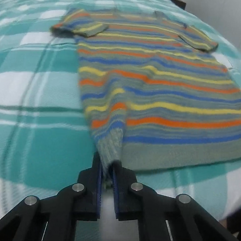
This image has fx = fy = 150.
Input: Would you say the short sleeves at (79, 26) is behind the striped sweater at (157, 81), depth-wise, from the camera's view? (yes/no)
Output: Yes.
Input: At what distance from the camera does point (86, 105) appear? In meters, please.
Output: About 0.178 m.
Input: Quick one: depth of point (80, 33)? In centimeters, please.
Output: About 28.3 cm.
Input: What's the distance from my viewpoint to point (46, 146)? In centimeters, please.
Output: About 14.1 cm.
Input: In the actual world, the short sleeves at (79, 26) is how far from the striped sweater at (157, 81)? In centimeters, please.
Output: About 22.1 cm.
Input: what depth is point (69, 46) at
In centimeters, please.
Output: About 25.3 cm.
